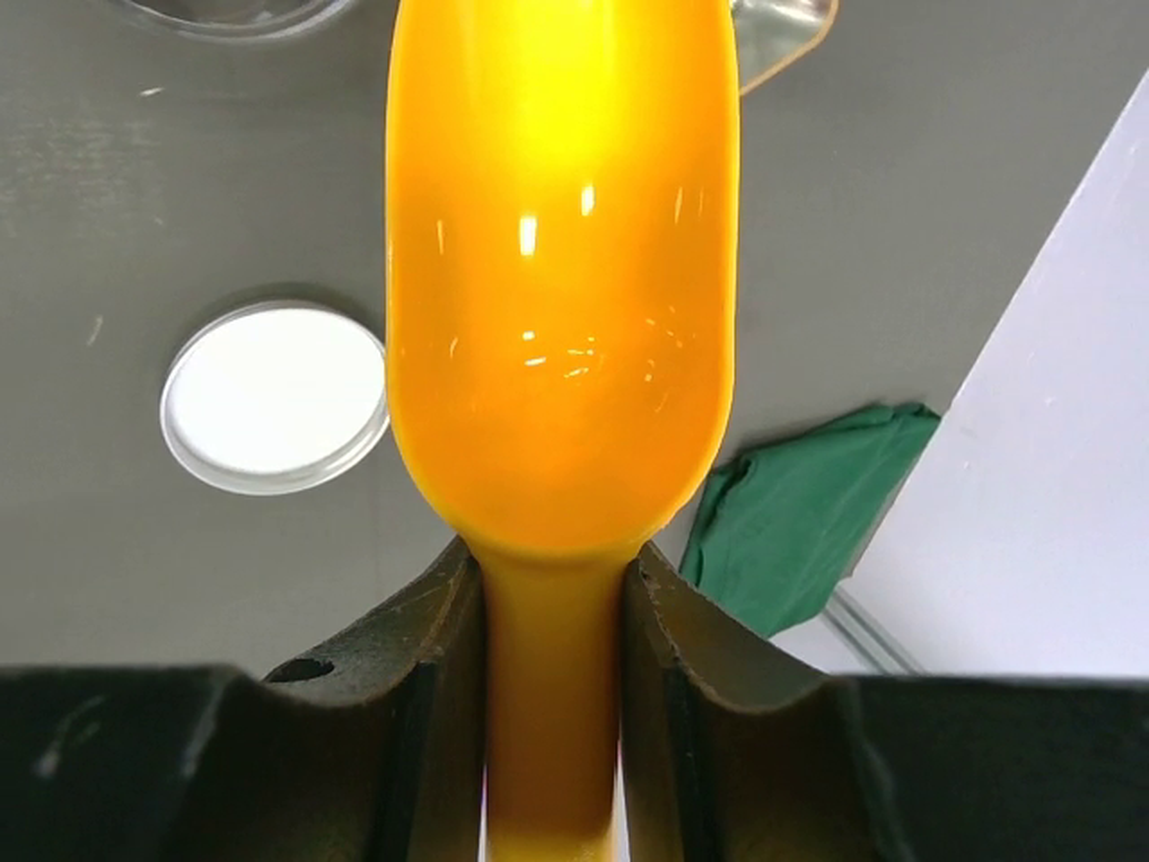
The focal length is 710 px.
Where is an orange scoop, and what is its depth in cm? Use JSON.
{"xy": [564, 130], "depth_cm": 10.1}
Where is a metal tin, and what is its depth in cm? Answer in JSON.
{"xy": [257, 483], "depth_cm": 28.9}
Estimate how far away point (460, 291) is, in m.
0.109
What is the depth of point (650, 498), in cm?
11.4
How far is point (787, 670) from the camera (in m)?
0.074
